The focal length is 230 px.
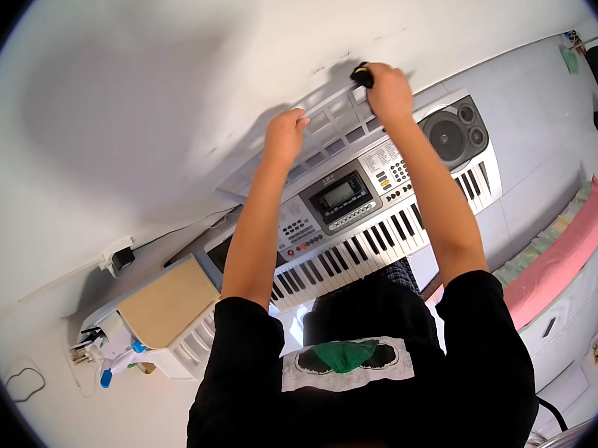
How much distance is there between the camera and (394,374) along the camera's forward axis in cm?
19.7

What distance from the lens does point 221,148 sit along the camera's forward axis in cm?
43.9

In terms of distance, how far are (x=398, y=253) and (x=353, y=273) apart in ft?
0.505

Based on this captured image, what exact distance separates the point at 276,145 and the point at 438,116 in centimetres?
44.0

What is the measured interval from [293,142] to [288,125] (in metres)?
0.029

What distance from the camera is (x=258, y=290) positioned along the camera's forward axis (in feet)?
1.067

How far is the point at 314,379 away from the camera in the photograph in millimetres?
219

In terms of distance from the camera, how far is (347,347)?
0.895 feet

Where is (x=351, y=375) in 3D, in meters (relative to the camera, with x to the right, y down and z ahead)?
(0.059, 0.181, 0.223)

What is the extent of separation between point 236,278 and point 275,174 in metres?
0.167

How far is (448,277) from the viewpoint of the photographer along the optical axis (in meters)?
0.253

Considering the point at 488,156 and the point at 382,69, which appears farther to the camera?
the point at 488,156

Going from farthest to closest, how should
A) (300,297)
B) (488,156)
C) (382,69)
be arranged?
(300,297) > (488,156) > (382,69)

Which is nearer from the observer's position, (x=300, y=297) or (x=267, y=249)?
(x=267, y=249)

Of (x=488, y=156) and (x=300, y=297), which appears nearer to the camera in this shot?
(x=488, y=156)

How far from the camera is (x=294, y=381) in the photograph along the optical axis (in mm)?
223

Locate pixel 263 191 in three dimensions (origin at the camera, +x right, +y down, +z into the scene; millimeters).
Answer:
(-54, -48, 341)

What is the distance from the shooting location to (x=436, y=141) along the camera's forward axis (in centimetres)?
50.4

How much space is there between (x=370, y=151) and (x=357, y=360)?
1.532ft

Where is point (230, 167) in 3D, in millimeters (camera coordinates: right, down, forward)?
(-172, -140, 543)

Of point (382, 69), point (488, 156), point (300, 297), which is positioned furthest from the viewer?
point (300, 297)

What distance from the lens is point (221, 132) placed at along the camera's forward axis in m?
0.383

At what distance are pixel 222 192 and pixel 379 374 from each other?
0.452m
